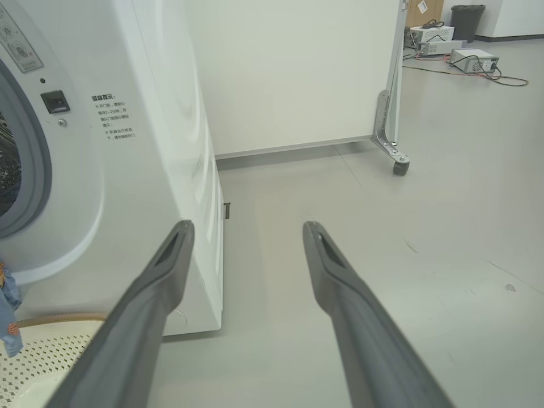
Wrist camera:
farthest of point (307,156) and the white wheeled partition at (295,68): Point (307,156)
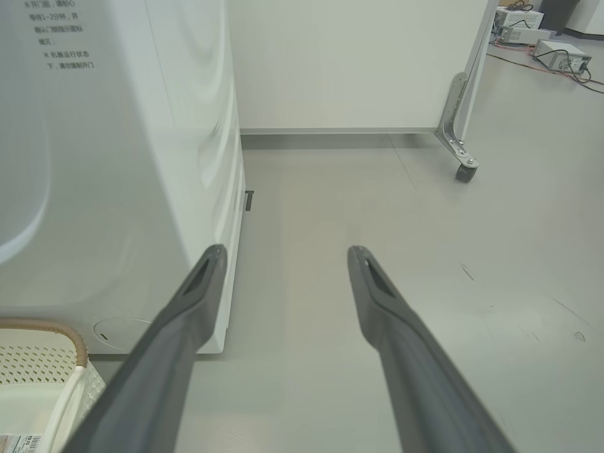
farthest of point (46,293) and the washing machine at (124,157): Point (46,293)
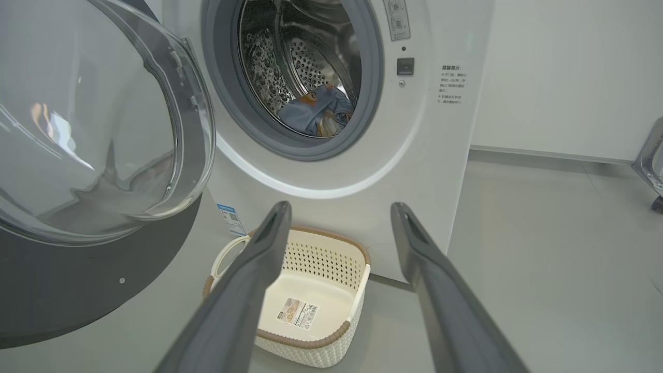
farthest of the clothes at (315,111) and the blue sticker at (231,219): The blue sticker
